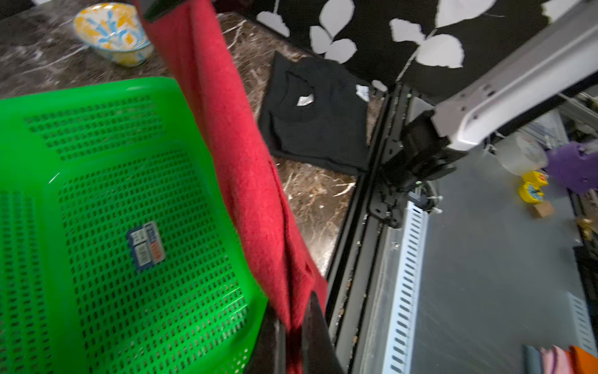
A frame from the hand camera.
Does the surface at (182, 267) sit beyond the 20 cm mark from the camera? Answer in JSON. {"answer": true}
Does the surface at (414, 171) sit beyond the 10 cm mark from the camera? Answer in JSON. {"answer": true}
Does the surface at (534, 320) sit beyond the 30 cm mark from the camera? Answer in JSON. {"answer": true}
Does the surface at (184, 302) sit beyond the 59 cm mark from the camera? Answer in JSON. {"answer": false}
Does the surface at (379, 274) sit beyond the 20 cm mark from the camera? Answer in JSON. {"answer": true}
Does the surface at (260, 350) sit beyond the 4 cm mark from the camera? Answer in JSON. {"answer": true}
